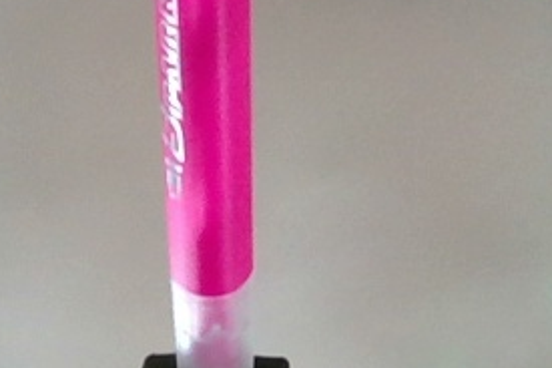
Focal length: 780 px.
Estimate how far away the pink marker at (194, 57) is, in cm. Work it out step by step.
Physical size ≈ 1.3 cm
Edges: (158, 58), (252, 57)
Apparent size = √((252 − 158)² + (58 − 57)²) = 94 px
Distance from the camera = focal length × physical size ÷ apparent size = 780 × 1.3 ÷ 94 = 10.8 cm
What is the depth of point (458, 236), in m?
0.383
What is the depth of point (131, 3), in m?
0.282
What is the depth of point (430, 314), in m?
0.445
